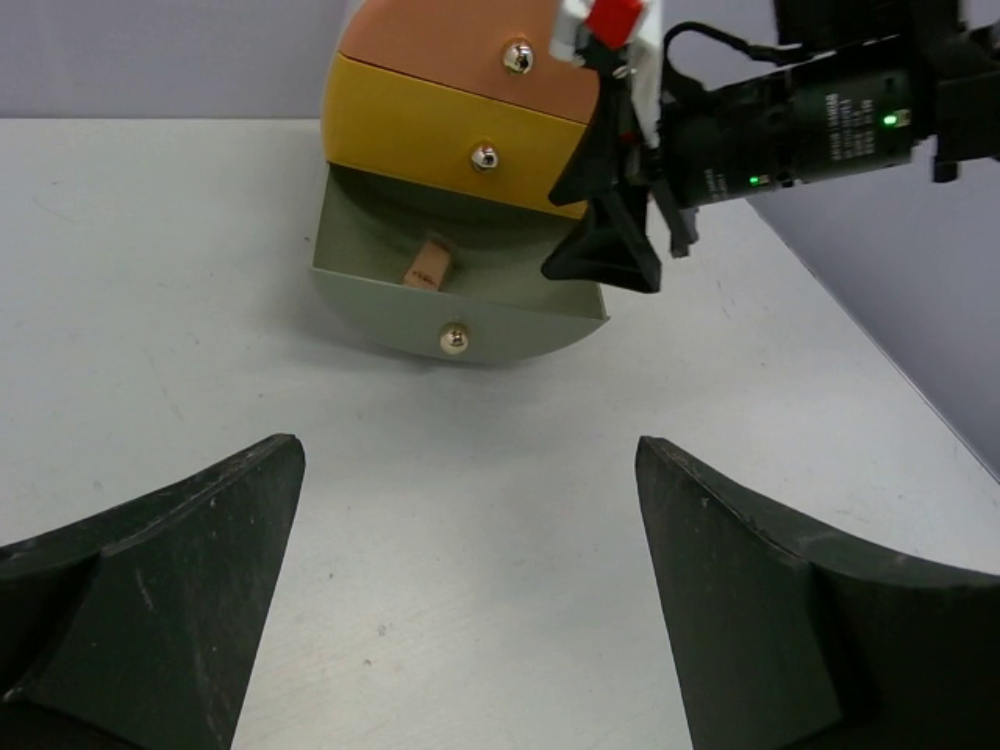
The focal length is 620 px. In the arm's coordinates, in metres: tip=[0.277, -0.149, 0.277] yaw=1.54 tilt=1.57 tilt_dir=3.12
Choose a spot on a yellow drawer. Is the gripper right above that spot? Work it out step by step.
Yellow drawer: pixel (397, 125)
Where the gripper would land: (332, 691)
Gap right in the picture ≈ -0.030 m (as if seen from straight overhead; perspective puts the point's pixel right of the landing spot)
Gap up in the picture ≈ 0.328 m
Picture right, in the arm's axes = (cos(yaw), sin(yaw)) = (cos(1.54), sin(1.54)) = (0.031, 1.000)
Picture up, in the arm's axes = (-sin(yaw), cos(yaw)) = (-1.000, 0.031)
Move = gap right × picture right + gap up × picture up = -0.030 × (0.031, 1.000) + 0.328 × (-1.000, 0.031) = (-0.329, -0.020) m
Target = tip + move = (0.277, -0.149) + (-0.329, -0.020) = (-0.052, -0.169) m
Distance to move = √((-0.329)² + (-0.020)²) = 0.330 m
Lined up (within 0.02 m)? 0.330 ≥ 0.02, so no
